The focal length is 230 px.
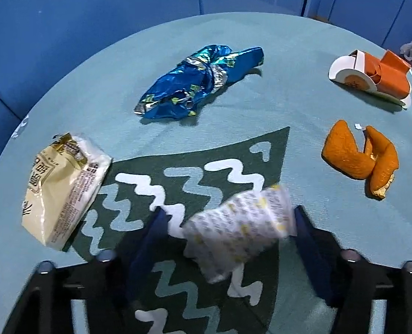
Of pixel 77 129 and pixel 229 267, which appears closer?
pixel 229 267

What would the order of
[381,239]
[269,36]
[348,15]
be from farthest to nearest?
1. [348,15]
2. [269,36]
3. [381,239]

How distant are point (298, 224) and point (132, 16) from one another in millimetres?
342

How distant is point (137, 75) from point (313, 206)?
170 mm

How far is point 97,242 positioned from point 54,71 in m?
0.234

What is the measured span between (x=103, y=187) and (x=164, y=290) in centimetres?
7.4

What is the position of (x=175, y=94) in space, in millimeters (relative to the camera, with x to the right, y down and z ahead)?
(-19, -43, 130)

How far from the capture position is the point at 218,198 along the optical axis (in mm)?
129

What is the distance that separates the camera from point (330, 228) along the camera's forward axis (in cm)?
11.4

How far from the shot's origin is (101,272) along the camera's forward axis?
69mm

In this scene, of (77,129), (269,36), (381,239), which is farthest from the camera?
(269,36)

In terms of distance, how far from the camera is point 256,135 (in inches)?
5.63

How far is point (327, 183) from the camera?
0.125 metres

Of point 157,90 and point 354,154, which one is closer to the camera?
point 354,154

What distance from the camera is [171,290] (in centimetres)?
11.1

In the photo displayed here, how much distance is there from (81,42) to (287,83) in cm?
26.1

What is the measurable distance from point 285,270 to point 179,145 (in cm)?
9.9

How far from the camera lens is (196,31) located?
0.654 feet

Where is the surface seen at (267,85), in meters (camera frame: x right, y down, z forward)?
(0.045, -0.062, 0.160)

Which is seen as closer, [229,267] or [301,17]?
[229,267]

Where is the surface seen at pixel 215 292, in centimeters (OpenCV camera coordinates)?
(0.3, 6.7, 10.8)

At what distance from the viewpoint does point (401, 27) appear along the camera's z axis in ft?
2.369

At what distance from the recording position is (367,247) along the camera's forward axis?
105 mm
